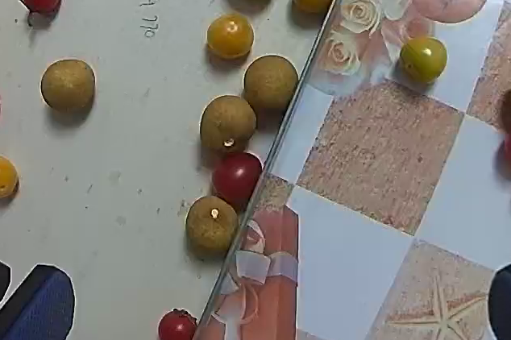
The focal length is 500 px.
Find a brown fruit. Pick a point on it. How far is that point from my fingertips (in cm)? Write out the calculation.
Where the fingertips would meet: pixel (284, 265), depth ≈ 12.9 cm
Brown fruit: pixel (226, 126), depth ≈ 21.9 cm
Forward = object depth − fingertip depth = 21.9 − 12.9 = 9.0 cm
Right of the fingertips ≈ -2.5 cm
Down from the fingertips ≈ -3.7 cm
Straight-line distance = √(forward² + right² + down²) = √(9.0² + (-2.5)² + (-3.7)²) = 10.0 cm
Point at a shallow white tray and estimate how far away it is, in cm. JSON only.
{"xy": [110, 184], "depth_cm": 24.3}
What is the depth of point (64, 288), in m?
0.097
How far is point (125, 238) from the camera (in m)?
0.241
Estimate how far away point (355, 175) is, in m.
0.238
